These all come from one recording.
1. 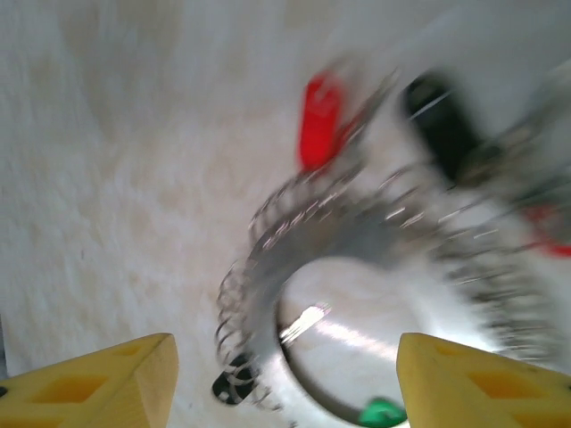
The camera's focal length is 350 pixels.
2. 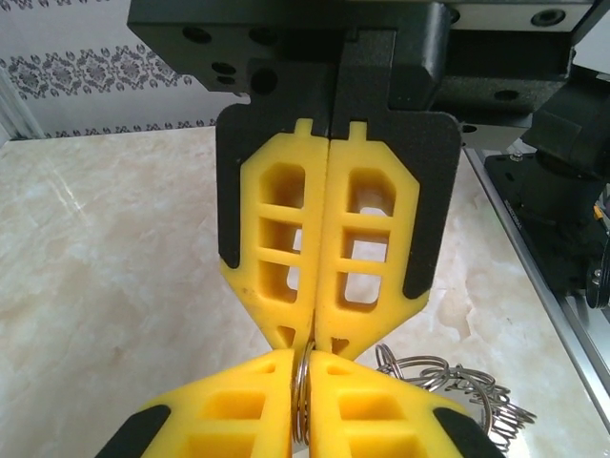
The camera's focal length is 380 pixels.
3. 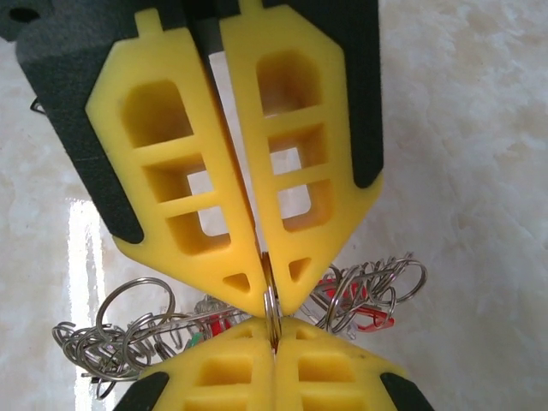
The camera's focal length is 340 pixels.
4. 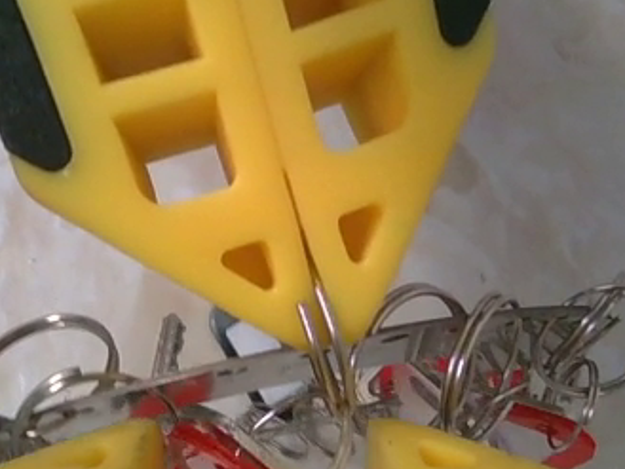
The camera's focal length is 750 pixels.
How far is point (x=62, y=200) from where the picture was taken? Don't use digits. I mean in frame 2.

forty-nine centimetres

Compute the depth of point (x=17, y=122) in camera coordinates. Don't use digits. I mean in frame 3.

twenty-eight centimetres

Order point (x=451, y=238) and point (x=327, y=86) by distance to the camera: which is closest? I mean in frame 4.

point (x=327, y=86)

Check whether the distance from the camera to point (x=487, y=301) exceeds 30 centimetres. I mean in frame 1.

no

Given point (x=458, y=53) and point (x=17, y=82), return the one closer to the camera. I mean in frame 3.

point (x=17, y=82)

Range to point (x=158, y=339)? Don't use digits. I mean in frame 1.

eight centimetres

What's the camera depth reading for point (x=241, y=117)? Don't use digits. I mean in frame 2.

eight centimetres

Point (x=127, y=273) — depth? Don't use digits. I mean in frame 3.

twenty-five centimetres

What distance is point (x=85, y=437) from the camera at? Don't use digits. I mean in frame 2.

twenty-seven centimetres

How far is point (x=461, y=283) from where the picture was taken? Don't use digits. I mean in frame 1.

fourteen centimetres

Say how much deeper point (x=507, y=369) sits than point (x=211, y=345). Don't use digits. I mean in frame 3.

seventeen centimetres

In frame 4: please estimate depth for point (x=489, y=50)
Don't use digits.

eight centimetres

